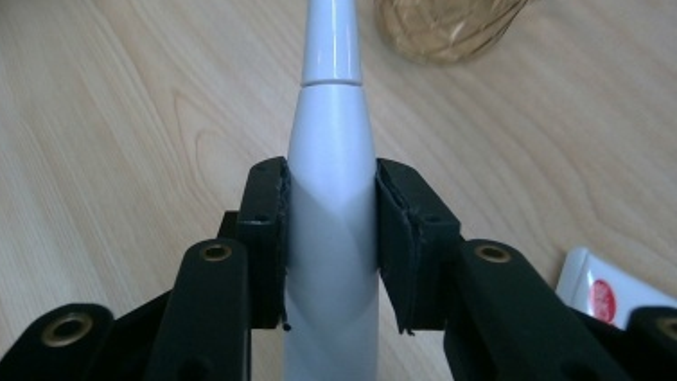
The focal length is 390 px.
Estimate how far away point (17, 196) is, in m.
0.196
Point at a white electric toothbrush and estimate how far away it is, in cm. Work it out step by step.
Position in the image: (331, 265)
Opposite edges: (289, 164), (374, 166)
Apparent size = √((374 − 289)² + (166 − 164)²) = 85 px
Physical size ≈ 2.1 cm
Depth = focal length × physical size ÷ apparent size = 390 × 2.1 ÷ 85 = 9.6 cm
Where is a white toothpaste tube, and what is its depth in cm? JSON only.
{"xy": [598, 288], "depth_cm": 14.8}
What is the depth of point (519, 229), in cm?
17.2
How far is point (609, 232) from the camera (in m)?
0.169
